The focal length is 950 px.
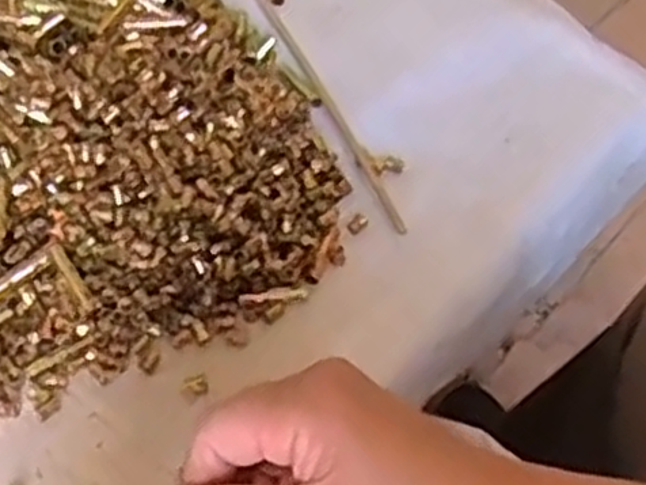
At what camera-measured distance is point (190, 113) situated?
0.54 m

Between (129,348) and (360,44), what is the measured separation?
0.840ft

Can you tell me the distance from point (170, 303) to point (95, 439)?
0.08 meters

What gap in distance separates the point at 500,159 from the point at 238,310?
19.6 centimetres

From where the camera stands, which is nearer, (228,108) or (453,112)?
(228,108)

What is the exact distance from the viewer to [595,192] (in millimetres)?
616

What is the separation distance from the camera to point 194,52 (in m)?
0.58

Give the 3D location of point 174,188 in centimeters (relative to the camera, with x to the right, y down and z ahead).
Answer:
(-8.2, -3.0, 52.1)

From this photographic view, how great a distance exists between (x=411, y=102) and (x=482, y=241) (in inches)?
4.21

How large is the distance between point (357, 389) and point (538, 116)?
0.32m

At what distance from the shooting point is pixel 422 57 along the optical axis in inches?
24.59

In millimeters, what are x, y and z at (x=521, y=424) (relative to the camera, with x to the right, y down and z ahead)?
(140, 128, 681)

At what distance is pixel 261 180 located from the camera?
1.772 ft

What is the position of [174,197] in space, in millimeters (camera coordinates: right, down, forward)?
(-81, -25, 521)

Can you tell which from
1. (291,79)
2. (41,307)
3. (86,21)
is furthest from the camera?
(291,79)

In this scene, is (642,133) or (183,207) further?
(642,133)

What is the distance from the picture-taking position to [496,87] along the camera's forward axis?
0.62m

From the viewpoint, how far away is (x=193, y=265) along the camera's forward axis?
52.3 centimetres

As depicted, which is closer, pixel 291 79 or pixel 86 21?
pixel 86 21

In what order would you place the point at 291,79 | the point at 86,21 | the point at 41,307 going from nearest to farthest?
the point at 41,307 < the point at 86,21 < the point at 291,79

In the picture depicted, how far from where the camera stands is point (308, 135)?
1.922ft

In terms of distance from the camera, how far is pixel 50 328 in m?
0.51

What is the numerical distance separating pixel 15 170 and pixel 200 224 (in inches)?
4.03
